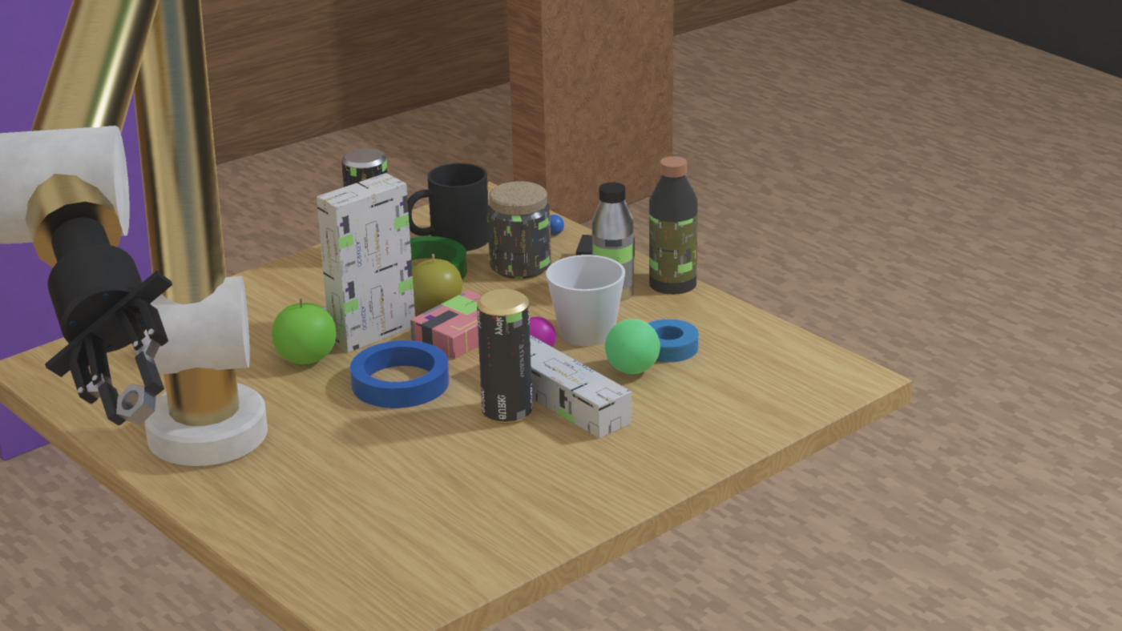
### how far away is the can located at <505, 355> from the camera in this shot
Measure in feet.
6.5ft

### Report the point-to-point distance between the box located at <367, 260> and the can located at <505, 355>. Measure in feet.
0.8ft

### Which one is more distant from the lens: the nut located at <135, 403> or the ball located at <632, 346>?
The ball

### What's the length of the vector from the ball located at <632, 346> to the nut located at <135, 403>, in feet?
2.4ft

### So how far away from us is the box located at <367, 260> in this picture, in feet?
7.0ft

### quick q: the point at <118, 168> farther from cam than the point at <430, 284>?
No

